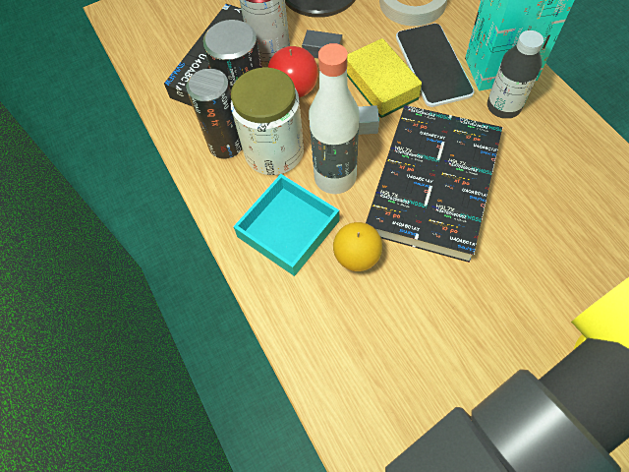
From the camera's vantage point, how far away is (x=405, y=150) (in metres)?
0.750

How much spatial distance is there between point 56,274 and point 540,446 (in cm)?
72.7

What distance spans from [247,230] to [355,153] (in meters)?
0.177

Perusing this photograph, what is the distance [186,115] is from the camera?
82.7 centimetres

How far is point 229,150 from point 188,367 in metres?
0.998

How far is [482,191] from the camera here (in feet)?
2.350

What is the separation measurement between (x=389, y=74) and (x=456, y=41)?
15.6 centimetres

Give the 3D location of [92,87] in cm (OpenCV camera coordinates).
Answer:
(-86.0, -57.8, 209.4)

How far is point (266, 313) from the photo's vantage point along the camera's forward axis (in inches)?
26.78

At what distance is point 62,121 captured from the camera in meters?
2.025

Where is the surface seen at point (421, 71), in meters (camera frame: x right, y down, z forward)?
(0.164, -0.254, 0.834)

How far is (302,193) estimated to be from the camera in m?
0.729

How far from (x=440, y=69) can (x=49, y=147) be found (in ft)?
5.349

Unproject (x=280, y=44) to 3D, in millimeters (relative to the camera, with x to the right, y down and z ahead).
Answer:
(-53, -297, 841)

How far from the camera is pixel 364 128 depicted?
2.567 ft

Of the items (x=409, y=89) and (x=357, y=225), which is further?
(x=409, y=89)

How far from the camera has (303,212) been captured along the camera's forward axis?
0.738m

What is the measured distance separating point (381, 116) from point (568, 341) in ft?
1.304

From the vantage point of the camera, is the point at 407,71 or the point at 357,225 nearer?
the point at 357,225

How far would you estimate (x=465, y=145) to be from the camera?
750 mm
